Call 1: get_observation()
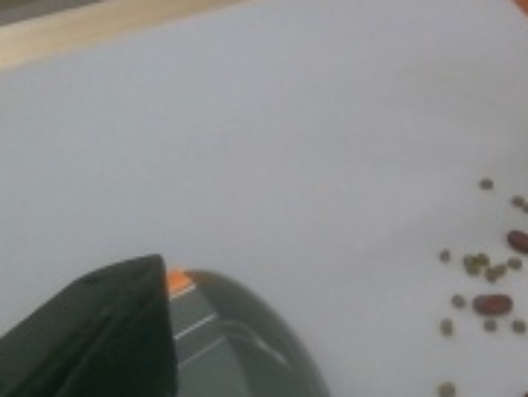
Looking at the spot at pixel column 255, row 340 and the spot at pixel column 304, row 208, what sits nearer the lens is the spot at pixel column 255, row 340.
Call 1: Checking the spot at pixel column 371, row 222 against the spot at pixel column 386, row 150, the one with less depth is the spot at pixel column 371, row 222.
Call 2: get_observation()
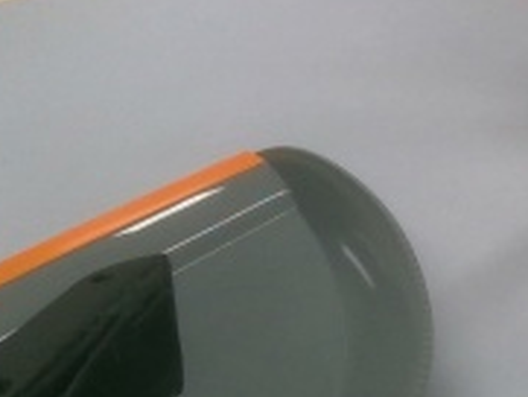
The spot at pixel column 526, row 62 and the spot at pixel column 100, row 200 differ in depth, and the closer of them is the spot at pixel column 100, row 200.
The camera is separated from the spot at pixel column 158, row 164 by 266 mm.
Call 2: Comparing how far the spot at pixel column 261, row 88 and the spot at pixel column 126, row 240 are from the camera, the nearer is the spot at pixel column 126, row 240.
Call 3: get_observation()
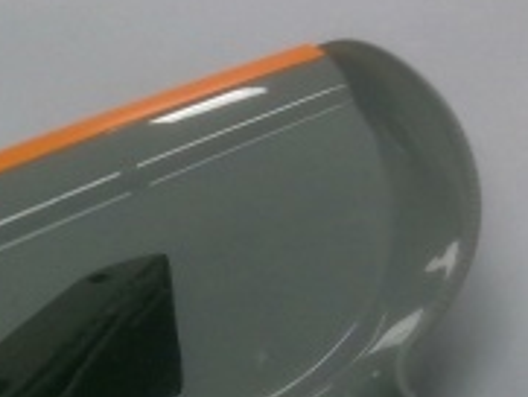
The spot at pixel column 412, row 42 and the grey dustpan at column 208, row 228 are 126 mm apart.
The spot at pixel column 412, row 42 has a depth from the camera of 264 mm.
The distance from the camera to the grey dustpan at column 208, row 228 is 200 mm.
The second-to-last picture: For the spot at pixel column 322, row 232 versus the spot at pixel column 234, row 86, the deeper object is the spot at pixel column 234, row 86.
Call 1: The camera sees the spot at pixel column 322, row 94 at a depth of 351 mm.
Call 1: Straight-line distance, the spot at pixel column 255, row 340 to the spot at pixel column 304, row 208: 84 mm.
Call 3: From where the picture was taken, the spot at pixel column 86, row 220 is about 206 mm away.
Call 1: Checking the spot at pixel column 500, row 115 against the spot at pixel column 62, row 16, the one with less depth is the spot at pixel column 500, row 115.
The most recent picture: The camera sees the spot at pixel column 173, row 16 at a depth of 286 mm.
